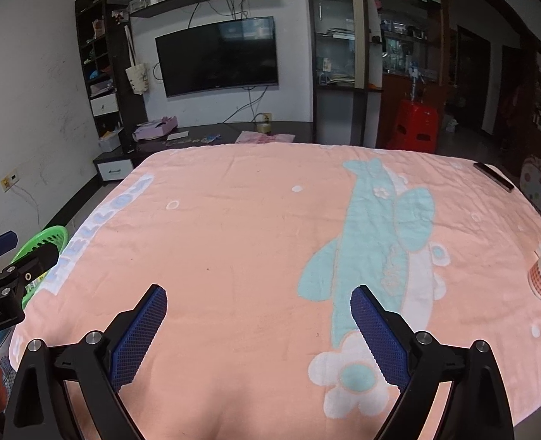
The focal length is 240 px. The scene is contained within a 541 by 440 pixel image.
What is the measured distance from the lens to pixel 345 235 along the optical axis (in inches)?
13.80

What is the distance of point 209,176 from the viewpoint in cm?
50.3

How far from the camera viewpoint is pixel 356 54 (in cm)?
128.5

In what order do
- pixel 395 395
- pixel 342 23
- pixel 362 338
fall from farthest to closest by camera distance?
pixel 342 23 > pixel 362 338 > pixel 395 395

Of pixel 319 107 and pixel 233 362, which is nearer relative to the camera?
pixel 233 362

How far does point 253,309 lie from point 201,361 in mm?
83

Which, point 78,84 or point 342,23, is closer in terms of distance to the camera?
point 342,23

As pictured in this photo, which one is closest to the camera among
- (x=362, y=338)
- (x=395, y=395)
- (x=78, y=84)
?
(x=395, y=395)

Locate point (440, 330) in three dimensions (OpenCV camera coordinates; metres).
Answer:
(0.206, 0.131, 0.210)

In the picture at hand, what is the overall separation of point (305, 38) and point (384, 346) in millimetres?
2129

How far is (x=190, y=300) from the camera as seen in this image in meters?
0.27

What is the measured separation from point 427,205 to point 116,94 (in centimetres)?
228.8

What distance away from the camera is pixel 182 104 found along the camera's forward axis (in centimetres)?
198.5

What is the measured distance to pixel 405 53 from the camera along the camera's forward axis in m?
1.55

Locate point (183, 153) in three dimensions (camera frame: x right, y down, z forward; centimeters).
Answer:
(-24.3, -19.0, 62.5)

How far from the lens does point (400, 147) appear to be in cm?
175.5

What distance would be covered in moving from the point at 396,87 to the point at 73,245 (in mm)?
2382

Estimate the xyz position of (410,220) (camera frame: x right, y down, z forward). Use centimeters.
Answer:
(24.6, 0.1, 36.9)

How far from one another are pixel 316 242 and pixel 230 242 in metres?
0.12

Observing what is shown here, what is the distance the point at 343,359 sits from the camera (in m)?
0.20

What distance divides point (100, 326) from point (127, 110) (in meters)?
2.20

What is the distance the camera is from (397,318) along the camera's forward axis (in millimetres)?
81

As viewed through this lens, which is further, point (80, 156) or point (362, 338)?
point (80, 156)
